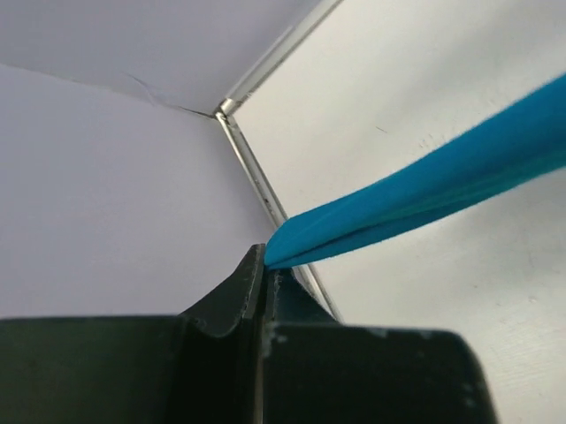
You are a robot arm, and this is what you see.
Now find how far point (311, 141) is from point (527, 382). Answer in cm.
40.6 cm
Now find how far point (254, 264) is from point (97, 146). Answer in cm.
39.5 cm
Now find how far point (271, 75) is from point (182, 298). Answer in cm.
38.3 cm
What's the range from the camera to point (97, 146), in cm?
43.1 cm
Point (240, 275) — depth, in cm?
10.9 cm
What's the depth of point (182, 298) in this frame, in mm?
407 mm
